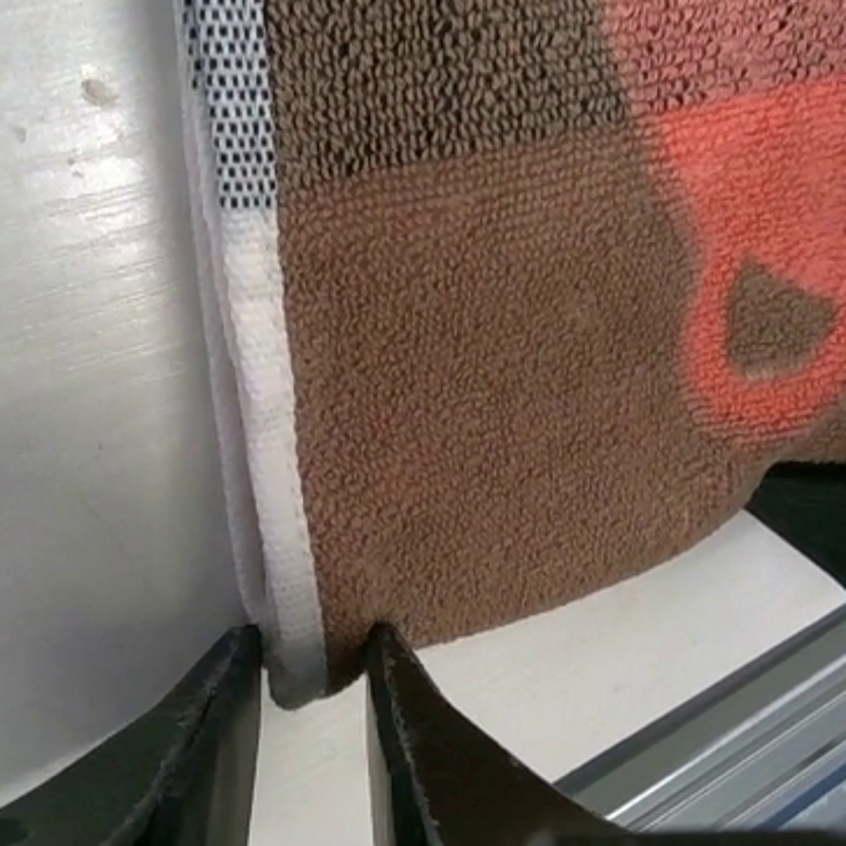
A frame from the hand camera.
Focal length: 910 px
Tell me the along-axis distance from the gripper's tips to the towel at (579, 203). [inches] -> about 1.6 inches
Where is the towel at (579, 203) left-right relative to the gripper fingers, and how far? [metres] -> right: 0.041 metres
